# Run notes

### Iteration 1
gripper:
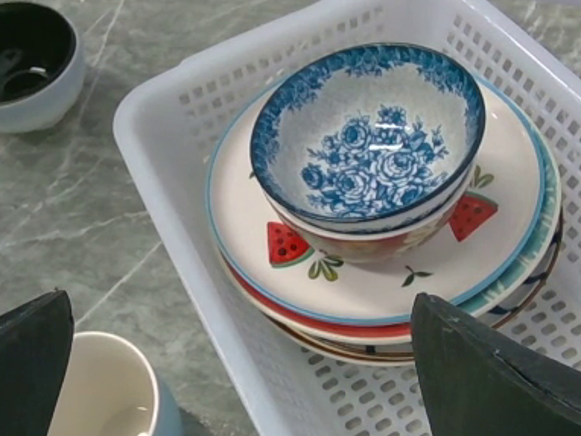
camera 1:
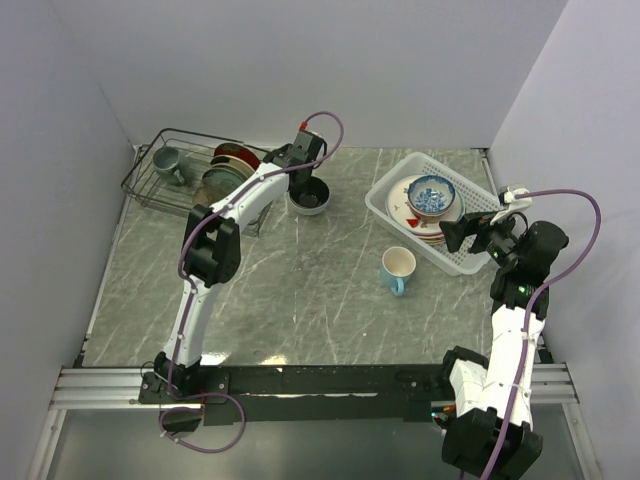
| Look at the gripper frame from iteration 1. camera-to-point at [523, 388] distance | 8.7 centimetres |

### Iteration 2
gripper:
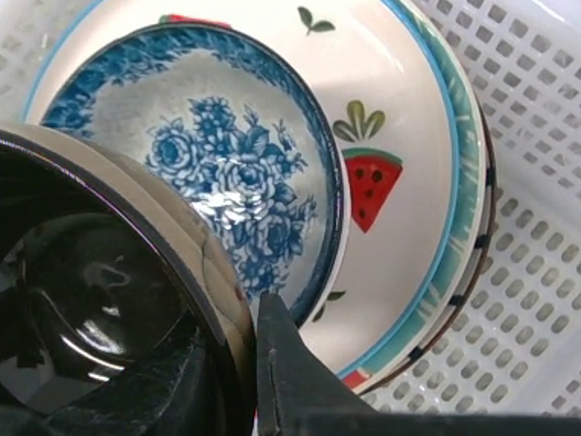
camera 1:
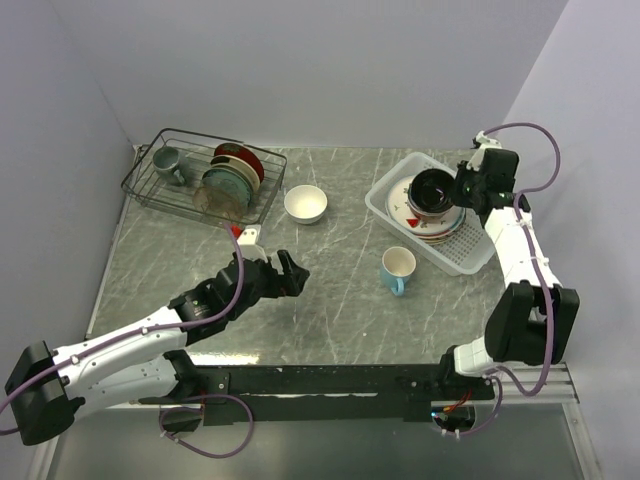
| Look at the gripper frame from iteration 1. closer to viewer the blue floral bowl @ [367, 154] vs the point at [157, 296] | the blue floral bowl @ [367, 154] |
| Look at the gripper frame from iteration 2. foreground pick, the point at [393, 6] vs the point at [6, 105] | the point at [393, 6] |
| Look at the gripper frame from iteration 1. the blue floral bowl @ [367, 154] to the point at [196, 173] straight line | 14.1 centimetres |
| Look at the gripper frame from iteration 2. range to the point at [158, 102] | 22.4 centimetres |
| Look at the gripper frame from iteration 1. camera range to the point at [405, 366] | 38.8 centimetres |
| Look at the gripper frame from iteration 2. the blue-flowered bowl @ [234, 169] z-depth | 23.2 centimetres |
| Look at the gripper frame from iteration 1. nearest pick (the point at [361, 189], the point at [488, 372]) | the point at [488, 372] |
